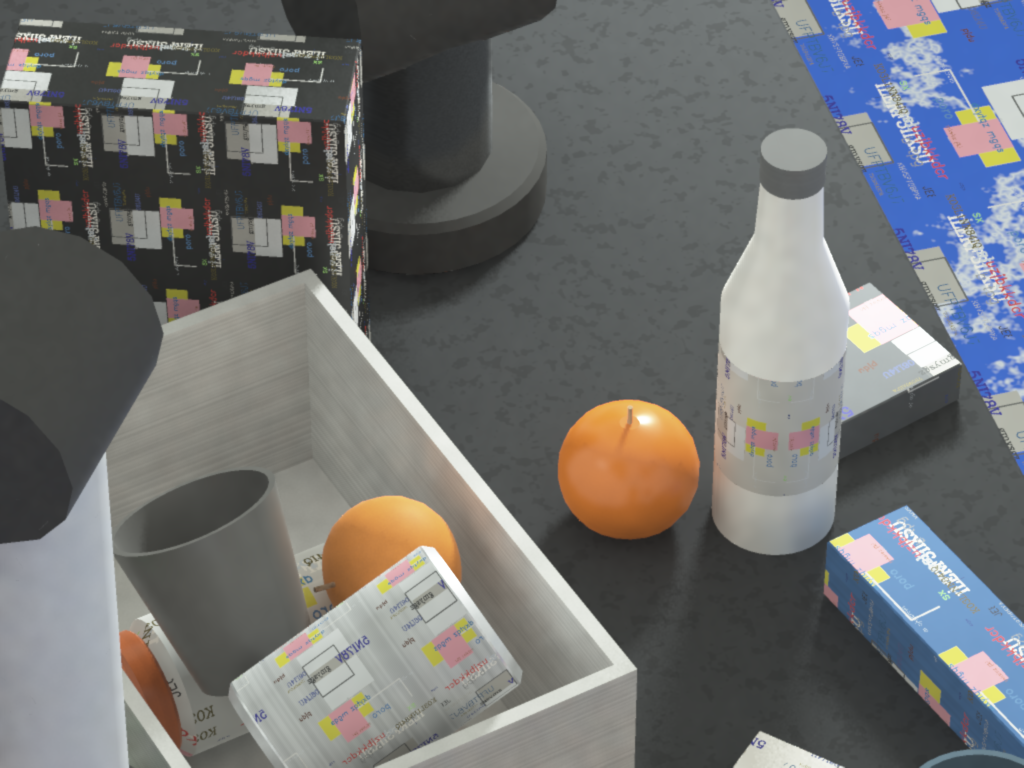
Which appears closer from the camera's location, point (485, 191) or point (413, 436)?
point (413, 436)

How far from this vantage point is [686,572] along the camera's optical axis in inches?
81.42

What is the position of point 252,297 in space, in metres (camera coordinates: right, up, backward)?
(-0.123, 0.041, -2.033)

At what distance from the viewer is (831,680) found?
2017 millimetres

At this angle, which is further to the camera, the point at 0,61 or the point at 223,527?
the point at 0,61

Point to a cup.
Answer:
(216, 572)

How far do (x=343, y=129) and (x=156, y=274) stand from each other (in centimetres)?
13.6

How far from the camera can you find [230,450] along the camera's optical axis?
2.086 metres

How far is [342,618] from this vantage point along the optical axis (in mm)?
1849

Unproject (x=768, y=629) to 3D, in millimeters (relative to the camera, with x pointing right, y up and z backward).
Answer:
(122, -117, -2041)

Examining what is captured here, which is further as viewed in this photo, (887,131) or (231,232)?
(887,131)

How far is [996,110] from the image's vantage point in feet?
12.188

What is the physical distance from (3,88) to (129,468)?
19.2 cm

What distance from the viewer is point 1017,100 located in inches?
146.64

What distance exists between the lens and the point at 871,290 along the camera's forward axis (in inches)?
85.70

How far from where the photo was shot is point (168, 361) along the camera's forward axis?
202.6 centimetres

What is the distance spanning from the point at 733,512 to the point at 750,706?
0.109 metres

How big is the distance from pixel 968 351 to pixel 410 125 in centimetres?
137.6
